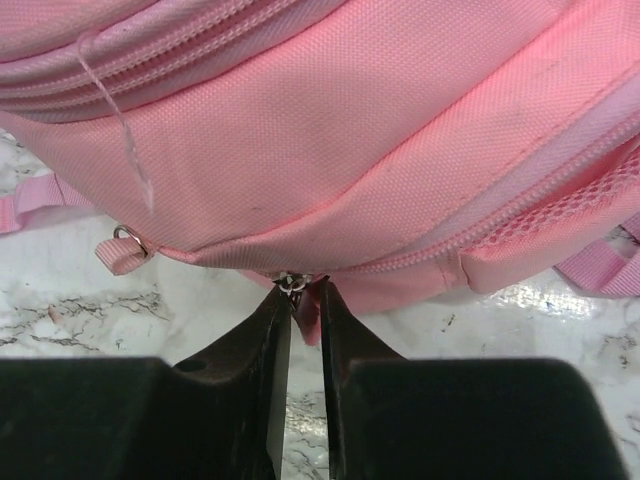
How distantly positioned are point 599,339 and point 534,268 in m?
0.079

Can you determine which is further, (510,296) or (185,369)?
(510,296)

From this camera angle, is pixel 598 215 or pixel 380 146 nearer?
pixel 380 146

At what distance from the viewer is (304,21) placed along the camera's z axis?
0.073 meters

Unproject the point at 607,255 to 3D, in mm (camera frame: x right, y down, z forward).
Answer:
(132, 6, 180)

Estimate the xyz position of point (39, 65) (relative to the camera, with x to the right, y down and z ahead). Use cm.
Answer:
(-5.4, -3.4, 7.4)

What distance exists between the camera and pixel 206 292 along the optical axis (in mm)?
216

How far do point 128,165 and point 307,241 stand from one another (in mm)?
43

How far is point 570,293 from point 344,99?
160 mm

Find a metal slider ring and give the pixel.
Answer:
(293, 283)

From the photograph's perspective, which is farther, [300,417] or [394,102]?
[300,417]

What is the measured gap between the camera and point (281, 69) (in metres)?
0.076

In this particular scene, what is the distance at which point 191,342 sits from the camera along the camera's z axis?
0.211 m

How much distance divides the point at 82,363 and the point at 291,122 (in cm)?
5.9

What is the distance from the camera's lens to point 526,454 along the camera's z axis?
0.029 meters

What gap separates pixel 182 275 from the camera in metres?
0.221

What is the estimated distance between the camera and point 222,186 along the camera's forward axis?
0.086 metres

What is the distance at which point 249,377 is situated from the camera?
0.067 meters
